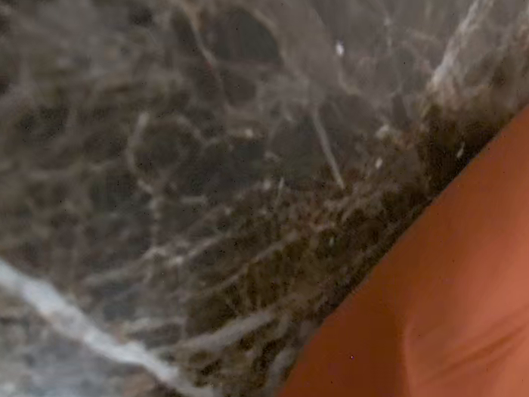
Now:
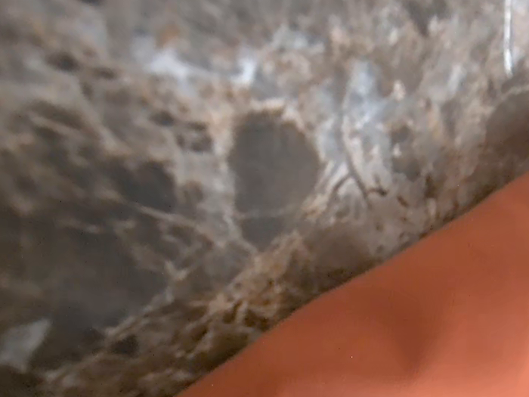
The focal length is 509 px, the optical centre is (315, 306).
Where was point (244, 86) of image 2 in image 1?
out of view
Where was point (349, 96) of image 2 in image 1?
out of view
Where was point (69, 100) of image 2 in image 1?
out of view
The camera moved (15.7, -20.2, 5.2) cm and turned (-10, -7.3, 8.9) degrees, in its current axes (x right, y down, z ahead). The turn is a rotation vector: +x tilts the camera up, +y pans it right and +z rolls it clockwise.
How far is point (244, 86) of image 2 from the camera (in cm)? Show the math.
Same point in image 1: out of view, so can't triangulate
Depth by eye ≈ 6.5 cm
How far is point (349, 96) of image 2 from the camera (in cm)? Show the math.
Same point in image 1: out of view, so can't triangulate
Depth by eye ≈ 7.6 cm
